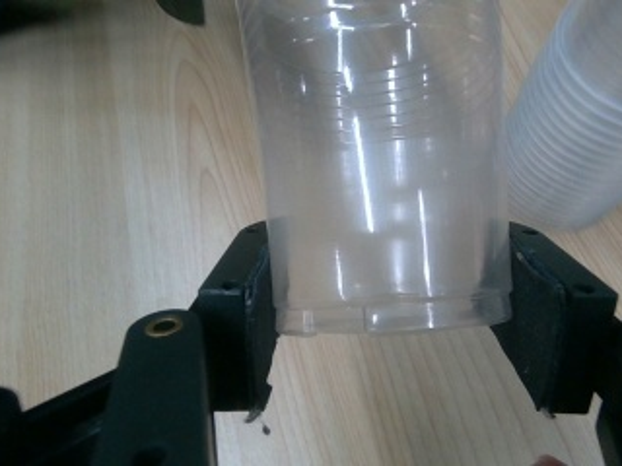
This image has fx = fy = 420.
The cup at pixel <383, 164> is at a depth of 3.0 inches.
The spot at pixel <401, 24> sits 2.9 inches from the camera.
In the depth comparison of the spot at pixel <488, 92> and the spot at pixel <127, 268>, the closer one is the spot at pixel <488, 92>.
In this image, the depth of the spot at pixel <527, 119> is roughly 7.1 inches.
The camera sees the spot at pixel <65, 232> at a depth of 9.4 inches.
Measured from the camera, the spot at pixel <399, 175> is 3.0 inches away.
